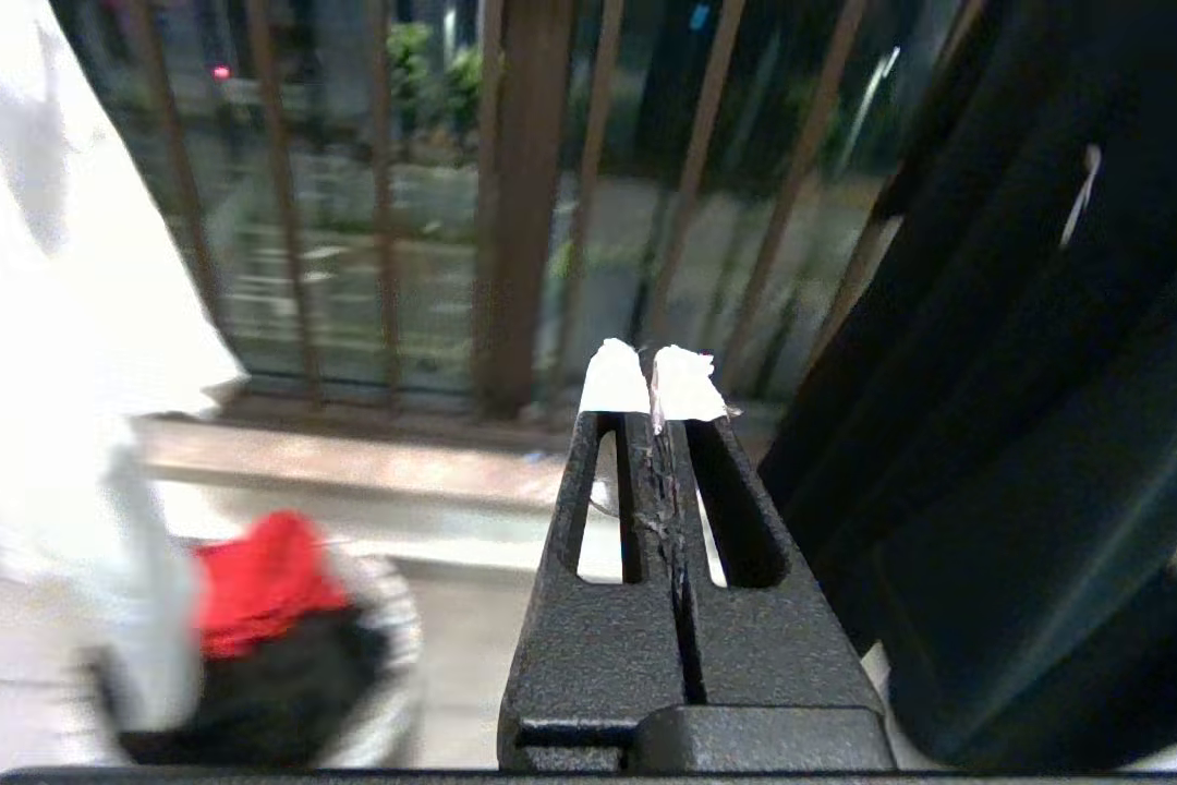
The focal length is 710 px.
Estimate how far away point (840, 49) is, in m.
0.752
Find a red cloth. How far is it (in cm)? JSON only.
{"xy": [270, 584], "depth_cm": 84.4}
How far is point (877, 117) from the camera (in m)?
0.802
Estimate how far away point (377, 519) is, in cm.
116.9
